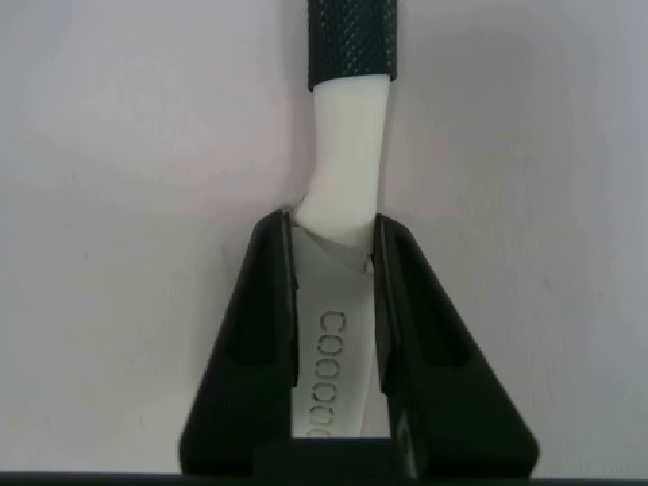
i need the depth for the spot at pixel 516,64 About 10.4 centimeters
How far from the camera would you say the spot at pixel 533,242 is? About 11.3 centimeters
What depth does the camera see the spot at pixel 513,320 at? About 11.7 centimeters
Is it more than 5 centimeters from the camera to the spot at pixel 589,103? Yes
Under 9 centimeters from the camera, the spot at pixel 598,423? No
